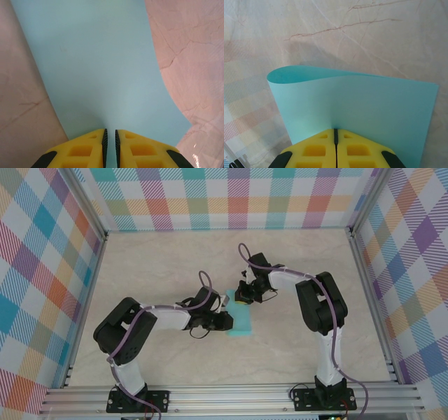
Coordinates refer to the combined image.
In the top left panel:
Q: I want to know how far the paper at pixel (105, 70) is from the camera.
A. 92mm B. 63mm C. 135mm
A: A.
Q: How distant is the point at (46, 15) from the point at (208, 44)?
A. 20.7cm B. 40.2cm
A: A.
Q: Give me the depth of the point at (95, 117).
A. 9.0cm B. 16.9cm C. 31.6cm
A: A.
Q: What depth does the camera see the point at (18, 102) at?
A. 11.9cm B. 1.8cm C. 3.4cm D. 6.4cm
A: D.
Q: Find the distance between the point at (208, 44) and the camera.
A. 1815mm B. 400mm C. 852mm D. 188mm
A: D.
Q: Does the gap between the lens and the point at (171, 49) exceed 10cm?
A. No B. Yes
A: B.
